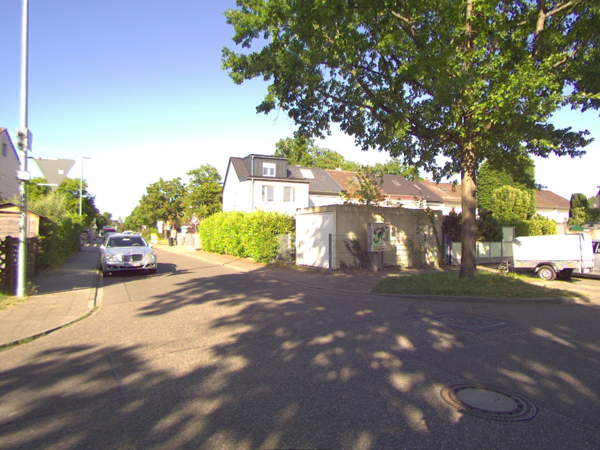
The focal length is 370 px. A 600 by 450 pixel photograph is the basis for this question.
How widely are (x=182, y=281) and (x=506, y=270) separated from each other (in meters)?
10.7

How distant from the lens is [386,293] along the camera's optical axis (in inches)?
359

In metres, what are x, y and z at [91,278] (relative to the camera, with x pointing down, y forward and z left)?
(1.58, 11.43, 6.45)

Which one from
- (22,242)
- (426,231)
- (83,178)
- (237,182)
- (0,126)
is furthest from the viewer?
(83,178)

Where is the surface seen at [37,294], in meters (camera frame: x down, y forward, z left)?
(1.46, 8.07, 5.73)

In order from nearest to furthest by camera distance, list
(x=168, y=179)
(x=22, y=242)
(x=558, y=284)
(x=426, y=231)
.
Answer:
(x=22, y=242) < (x=558, y=284) < (x=426, y=231) < (x=168, y=179)

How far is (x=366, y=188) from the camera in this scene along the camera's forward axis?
26.9 meters

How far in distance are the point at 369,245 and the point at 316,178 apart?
81.8 feet

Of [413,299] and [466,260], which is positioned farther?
[466,260]

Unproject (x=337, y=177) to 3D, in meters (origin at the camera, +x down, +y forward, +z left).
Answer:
(-4.84, 39.40, -4.01)

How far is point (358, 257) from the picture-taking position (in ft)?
47.0

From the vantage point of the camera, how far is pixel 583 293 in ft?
30.3

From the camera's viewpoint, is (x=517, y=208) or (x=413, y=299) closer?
(x=413, y=299)

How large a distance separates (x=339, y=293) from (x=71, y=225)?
61.7 ft

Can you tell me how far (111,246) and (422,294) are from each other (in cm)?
1052

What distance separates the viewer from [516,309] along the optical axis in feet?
24.0

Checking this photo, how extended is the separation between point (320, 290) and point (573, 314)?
17.4ft

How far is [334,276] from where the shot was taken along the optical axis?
11.6m

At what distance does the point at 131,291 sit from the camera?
8.97 metres

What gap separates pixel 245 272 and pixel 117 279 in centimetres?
420

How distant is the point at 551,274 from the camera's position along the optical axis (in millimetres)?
13836

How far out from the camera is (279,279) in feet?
37.5

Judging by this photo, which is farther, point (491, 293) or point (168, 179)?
point (168, 179)
